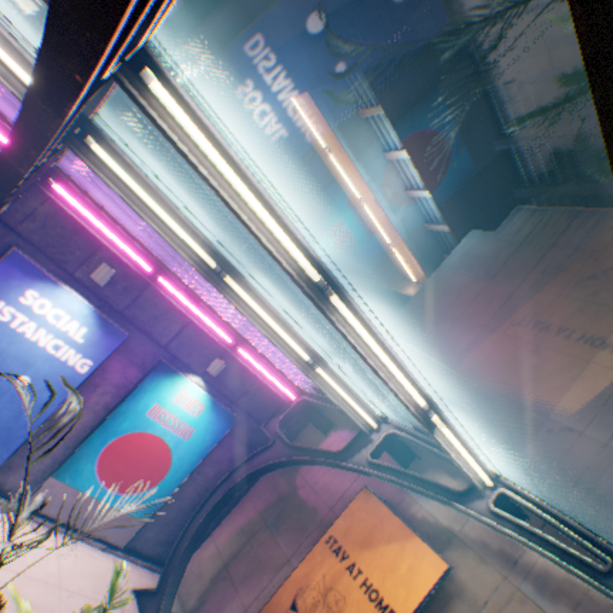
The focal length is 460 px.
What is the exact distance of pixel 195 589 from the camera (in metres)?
11.4

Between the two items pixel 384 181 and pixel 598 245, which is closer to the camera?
pixel 598 245

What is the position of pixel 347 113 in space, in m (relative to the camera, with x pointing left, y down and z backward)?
(-1.59, -6.71, -17.16)

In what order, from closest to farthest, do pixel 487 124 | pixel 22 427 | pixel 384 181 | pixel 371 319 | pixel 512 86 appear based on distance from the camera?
pixel 22 427 < pixel 512 86 < pixel 487 124 < pixel 384 181 < pixel 371 319

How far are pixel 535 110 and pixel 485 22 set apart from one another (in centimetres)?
238

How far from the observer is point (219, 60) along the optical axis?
52.4 feet

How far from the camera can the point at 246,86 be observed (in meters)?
17.4

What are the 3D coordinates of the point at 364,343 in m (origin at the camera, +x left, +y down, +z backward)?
(-0.69, 0.45, -5.17)

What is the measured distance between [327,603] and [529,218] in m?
11.7

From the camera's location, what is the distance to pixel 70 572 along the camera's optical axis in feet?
31.5

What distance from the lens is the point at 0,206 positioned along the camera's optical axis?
6593 millimetres

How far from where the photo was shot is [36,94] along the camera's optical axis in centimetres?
376

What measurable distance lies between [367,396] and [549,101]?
8.77 m

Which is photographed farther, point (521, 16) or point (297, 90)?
point (297, 90)

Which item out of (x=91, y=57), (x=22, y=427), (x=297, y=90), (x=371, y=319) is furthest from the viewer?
(x=371, y=319)

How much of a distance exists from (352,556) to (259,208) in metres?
7.09

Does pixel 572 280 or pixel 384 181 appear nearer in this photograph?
pixel 572 280

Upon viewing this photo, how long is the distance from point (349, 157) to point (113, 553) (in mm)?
14741

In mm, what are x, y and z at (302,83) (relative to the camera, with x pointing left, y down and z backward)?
(11, -6437, -14507)

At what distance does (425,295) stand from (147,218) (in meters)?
9.48

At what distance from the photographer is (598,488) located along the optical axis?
7.10 meters

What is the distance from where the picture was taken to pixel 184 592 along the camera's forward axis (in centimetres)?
1164

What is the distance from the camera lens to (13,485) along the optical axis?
10230mm
